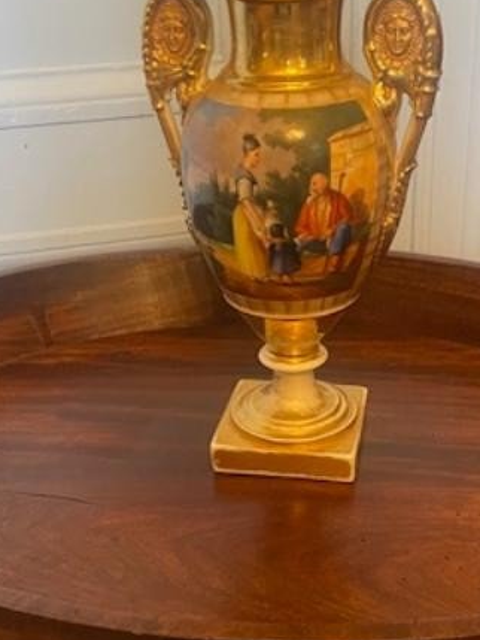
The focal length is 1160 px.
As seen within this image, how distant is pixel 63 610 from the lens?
0.55 meters

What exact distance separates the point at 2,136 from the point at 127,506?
42cm

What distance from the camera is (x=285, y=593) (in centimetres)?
63

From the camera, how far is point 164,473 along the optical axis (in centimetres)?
75

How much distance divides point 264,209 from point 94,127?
0.40 m

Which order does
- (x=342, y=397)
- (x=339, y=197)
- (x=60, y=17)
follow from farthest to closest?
(x=60, y=17), (x=342, y=397), (x=339, y=197)

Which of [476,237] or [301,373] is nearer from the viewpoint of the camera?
[301,373]

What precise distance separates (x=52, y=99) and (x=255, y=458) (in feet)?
1.37

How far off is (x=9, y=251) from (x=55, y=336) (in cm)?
13

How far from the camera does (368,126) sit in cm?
68

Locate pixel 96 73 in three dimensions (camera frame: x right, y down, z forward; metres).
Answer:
(-0.12, -0.21, 1.01)

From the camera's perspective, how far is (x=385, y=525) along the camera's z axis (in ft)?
2.25

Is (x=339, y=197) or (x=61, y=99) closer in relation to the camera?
(x=339, y=197)

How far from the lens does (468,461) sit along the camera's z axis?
75 centimetres

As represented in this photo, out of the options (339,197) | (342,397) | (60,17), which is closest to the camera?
(339,197)

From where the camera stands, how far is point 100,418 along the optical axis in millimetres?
817

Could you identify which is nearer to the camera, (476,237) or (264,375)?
(264,375)

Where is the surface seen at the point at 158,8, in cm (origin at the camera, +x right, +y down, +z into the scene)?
(-5, -19, 74)

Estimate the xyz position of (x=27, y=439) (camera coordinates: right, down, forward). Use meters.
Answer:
(-0.15, 0.08, 0.79)

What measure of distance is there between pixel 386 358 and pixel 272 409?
0.18 m

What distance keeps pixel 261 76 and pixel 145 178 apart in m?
0.39

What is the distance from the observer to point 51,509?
28.1 inches

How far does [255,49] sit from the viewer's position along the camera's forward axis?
26.7 inches
